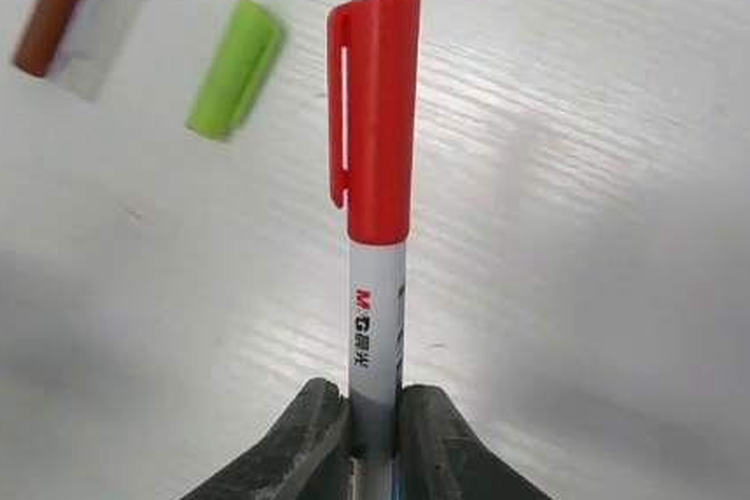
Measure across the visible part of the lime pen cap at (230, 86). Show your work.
Physical size ≈ 4.0 cm
Opposite edges: (209, 136), (265, 8)
Size in the image = √((265 − 209)² + (136 − 8)²) = 140 px
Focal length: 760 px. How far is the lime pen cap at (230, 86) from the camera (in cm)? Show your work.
Depth = focal length × physical size ÷ size in the image = 760 × 4.0 ÷ 140 = 21.7 cm
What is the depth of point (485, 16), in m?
0.204
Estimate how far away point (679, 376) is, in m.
0.200
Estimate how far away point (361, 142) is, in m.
0.122
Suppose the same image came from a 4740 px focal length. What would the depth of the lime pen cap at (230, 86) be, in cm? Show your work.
Depth = focal length × physical size ÷ size in the image = 4740 × 4.0 ÷ 140 = 135.4 cm
